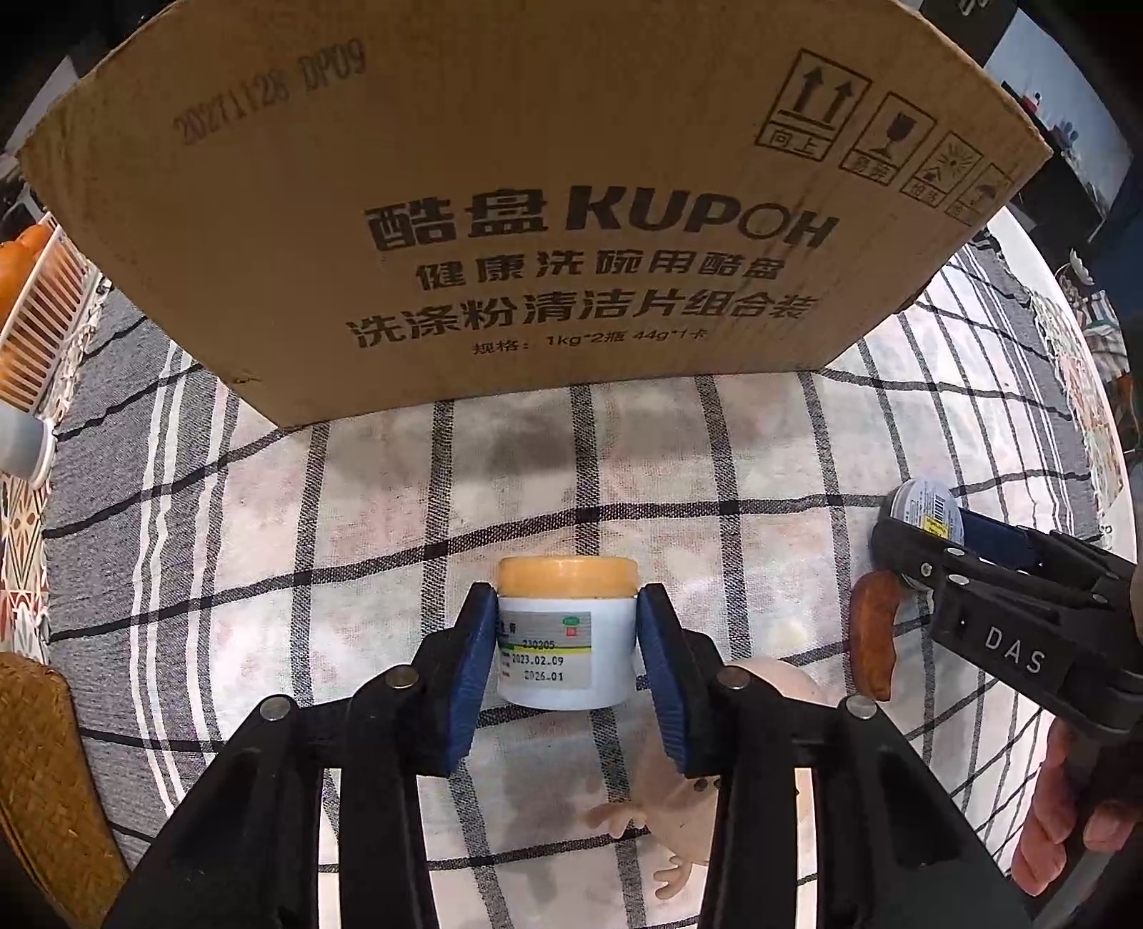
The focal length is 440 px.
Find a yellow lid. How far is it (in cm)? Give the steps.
Pixel: (529, 575)
Edge pixels: (496, 577), (638, 577)
Apparent size = 638 - 496 = 142 px
Physical size ≈ 3.7 cm
Distance = focal length * physical size / apparent size = 440 * 3.7 / 142 = 11.5 cm
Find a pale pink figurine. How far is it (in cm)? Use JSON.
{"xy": [672, 805], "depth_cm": 9.6}
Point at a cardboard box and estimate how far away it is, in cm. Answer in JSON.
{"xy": [358, 204], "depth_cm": 6.1}
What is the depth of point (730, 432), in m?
0.161
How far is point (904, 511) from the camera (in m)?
0.141
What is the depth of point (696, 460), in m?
0.157
